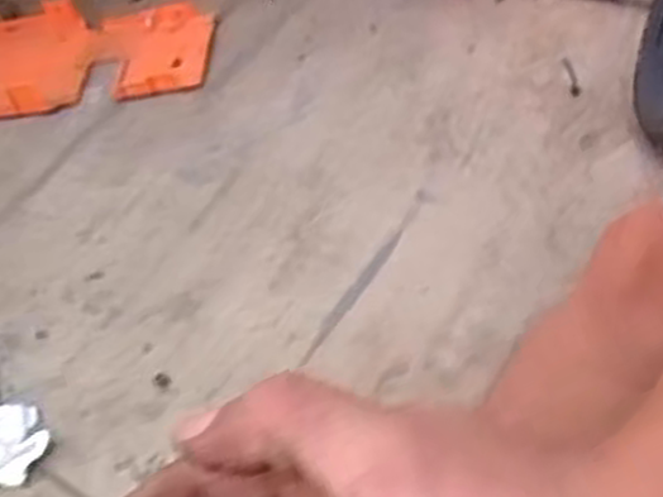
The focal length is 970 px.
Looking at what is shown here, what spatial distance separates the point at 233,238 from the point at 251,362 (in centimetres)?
19.3

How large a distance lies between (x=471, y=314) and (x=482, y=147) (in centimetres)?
28.0

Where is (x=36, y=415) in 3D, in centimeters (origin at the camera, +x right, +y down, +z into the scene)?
(-28.8, 16.7, 107.1)

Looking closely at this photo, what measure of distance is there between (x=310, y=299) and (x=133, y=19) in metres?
0.668

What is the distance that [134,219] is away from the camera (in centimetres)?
124.0

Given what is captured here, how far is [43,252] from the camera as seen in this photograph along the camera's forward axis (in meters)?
1.232

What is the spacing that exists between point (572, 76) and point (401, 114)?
0.808ft

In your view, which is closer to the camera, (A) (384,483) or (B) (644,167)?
(A) (384,483)

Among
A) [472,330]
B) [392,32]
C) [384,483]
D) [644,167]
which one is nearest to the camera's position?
[384,483]

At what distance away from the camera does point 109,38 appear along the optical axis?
1.533m

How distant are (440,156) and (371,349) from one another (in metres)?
0.318

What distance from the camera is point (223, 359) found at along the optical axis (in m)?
1.071

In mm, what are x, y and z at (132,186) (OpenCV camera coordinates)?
(-238, -79, 1277)

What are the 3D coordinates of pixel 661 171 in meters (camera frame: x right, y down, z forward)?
(0.402, -0.093, 1.135)

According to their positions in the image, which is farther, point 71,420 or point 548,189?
point 548,189

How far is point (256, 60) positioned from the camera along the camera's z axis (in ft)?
4.799

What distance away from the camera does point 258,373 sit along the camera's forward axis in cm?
105.3

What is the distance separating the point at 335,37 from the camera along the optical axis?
4.830 ft

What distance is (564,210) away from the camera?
1.146m

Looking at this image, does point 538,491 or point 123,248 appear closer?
point 538,491

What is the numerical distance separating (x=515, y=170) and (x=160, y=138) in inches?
18.71

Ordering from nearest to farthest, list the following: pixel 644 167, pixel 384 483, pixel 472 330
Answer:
1. pixel 384 483
2. pixel 472 330
3. pixel 644 167

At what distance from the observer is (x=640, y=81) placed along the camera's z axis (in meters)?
1.205
